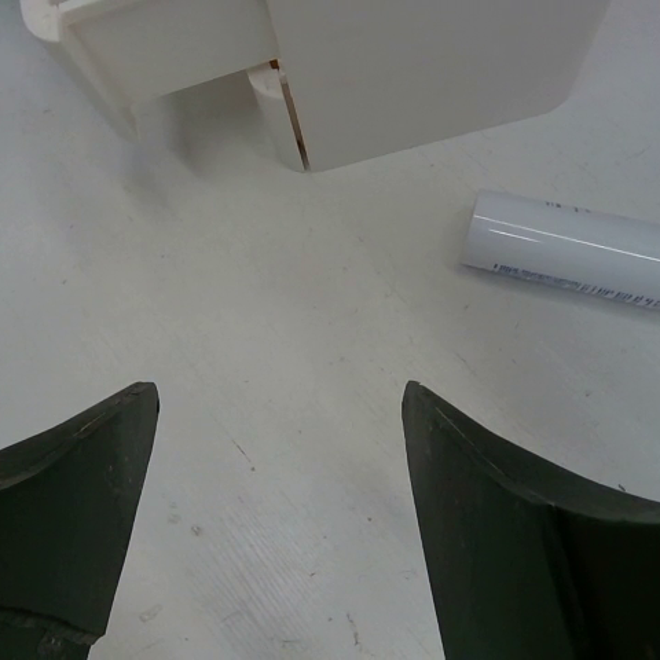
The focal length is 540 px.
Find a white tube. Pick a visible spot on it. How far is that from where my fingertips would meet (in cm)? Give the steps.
Where the fingertips would meet: at (278, 398), depth ≈ 14.9 cm
White tube: at (645, 264), depth ≈ 27.5 cm
Forward = object depth − fingertip depth = 27.5 − 14.9 = 12.6 cm
Right of the fingertips ≈ 18.3 cm
Down from the fingertips ≈ -5.4 cm
Total distance = √(forward² + right² + down²) = √(12.6² + 18.3² + (-5.4)²) = 22.9 cm
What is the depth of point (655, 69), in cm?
34.1
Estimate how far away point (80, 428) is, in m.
0.107
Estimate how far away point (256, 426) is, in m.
0.323
